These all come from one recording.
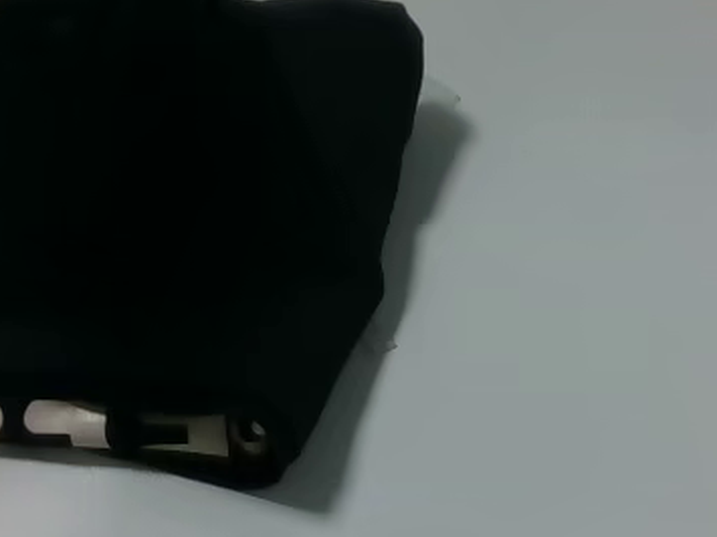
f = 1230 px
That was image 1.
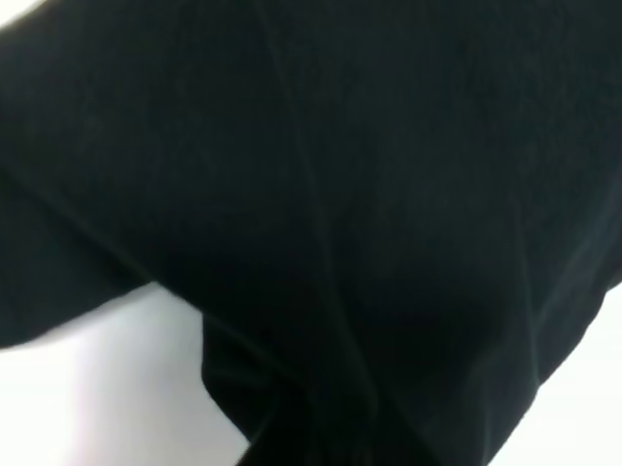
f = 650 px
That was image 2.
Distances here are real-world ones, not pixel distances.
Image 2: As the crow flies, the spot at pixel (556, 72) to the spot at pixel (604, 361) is 11.3 cm.
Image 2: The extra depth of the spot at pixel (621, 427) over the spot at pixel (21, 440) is 9.2 cm.
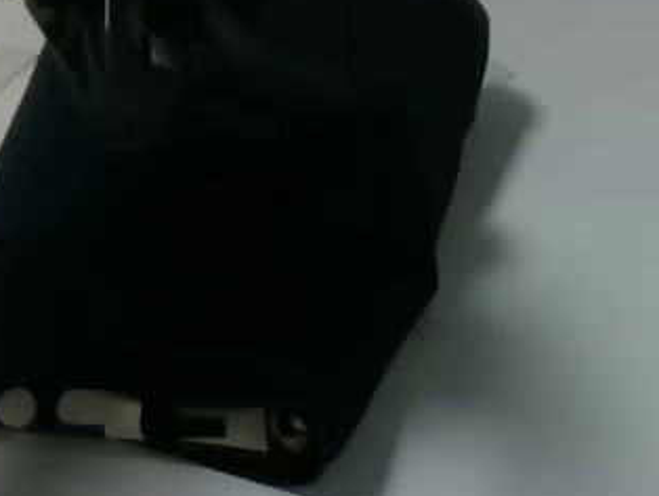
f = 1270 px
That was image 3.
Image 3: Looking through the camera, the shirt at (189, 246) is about 46.9 cm away.
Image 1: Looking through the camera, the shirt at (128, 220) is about 45.1 cm away.
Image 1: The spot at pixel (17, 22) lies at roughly 41.5 cm from the camera.
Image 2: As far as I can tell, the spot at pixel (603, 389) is 23.1 cm from the camera.
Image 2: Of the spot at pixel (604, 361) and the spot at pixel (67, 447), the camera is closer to the spot at pixel (67, 447).
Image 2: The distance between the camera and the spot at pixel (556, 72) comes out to 16.1 cm.
